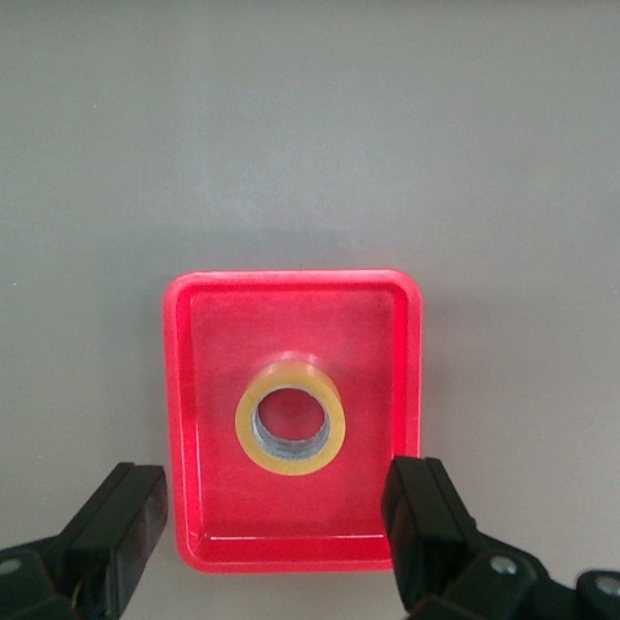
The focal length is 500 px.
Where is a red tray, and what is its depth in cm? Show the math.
Pixel: (248, 517)
Edges: (291, 271), (295, 569)
Apparent span = sqrt((295 - 291)**2 + (569 - 271)**2) = 298 px
Actual span ~ 32.9 cm
Distance = focal length * actual span / apparent span = 500 * 32.9 / 298 = 55.2 cm
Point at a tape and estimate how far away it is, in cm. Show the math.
Pixel: (288, 457)
Edges: (290, 361), (290, 474)
Apparent span = 474 - 361 = 113 px
Actual span ~ 11.7 cm
Distance = focal length * actual span / apparent span = 500 * 11.7 / 113 = 51.8 cm
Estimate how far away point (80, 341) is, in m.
0.55
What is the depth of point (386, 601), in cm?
58.6
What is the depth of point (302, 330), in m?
0.54
